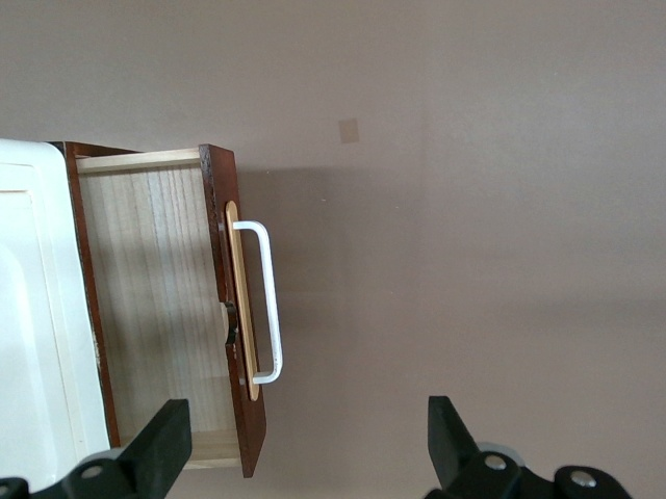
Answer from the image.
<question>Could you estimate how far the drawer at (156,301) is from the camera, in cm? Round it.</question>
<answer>I'd estimate 42 cm.</answer>
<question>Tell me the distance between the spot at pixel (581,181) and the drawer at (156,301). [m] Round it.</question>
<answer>0.52 m or so.</answer>
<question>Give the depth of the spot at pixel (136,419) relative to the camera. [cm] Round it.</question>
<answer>45 cm.</answer>
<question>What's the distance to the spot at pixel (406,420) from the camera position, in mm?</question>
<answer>Around 582 mm.</answer>
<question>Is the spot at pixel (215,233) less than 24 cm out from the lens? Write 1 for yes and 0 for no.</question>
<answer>0</answer>
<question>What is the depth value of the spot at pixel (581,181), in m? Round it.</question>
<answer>Estimated at 0.50 m.</answer>
